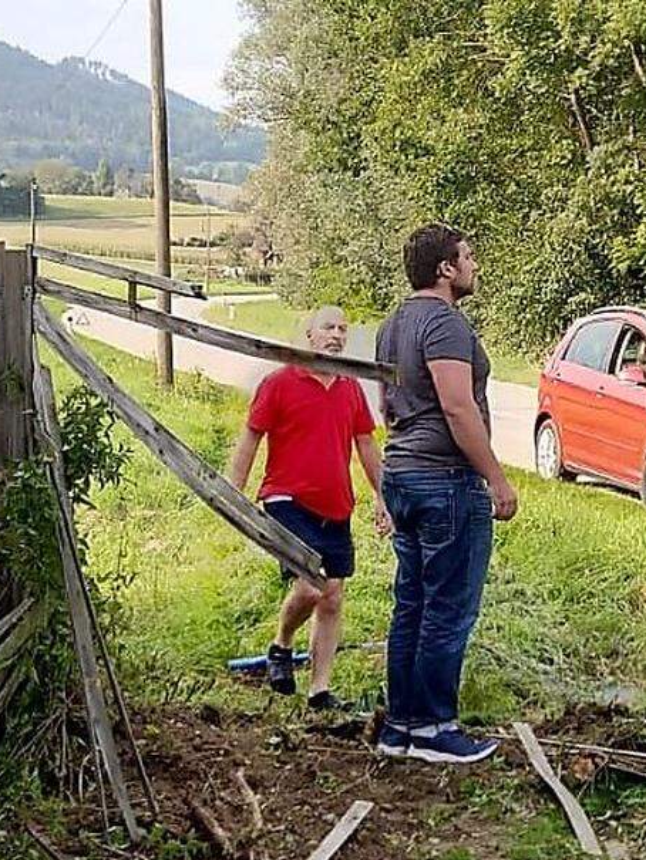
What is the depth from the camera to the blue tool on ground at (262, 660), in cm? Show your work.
Edges: (226, 666), (310, 658)
Actual size across the view ≈ 40.9 cm
Size in pixels = √((310 - 226)² + (666 - 658)²) = 84 px
Focal length ≈ 1570 px
Distance from the camera = focal length · actual size / size in pixels = 1570 · 40.9 / 84 = 764.4 cm
